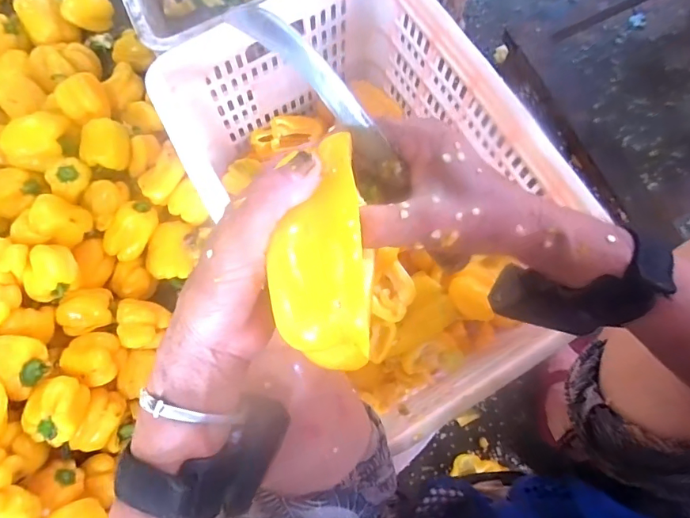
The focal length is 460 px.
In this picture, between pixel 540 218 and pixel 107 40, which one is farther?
pixel 107 40

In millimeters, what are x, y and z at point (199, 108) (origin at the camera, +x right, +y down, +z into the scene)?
(-203, -208, 638)

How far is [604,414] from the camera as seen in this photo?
1.238 ft

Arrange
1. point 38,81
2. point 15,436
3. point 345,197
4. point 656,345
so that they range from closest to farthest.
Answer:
point 345,197, point 656,345, point 15,436, point 38,81

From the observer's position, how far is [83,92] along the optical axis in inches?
28.92

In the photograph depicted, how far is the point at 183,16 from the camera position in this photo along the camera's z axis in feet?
3.006

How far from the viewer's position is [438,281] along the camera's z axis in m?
0.596

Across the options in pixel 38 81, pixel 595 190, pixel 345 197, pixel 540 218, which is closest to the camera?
pixel 345 197

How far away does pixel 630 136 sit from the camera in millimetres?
853

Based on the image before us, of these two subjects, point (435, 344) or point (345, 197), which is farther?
point (435, 344)

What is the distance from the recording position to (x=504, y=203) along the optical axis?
0.809ft

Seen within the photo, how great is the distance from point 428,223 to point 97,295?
0.642 m

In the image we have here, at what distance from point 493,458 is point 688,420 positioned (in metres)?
0.415

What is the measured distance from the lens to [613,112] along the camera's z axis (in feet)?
2.842

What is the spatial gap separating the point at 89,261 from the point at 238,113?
33.1 cm

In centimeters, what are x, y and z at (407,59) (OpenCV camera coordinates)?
(9.0, -29.2, 68.2)

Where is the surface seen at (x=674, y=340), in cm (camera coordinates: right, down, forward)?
(19.2, 4.7, 27.9)

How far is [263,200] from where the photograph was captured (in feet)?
0.710

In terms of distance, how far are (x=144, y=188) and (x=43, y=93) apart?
0.313m

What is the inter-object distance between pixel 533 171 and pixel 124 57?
76.1cm

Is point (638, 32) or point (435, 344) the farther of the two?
point (638, 32)

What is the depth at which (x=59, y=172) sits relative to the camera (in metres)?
0.716

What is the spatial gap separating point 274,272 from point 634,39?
0.966 metres
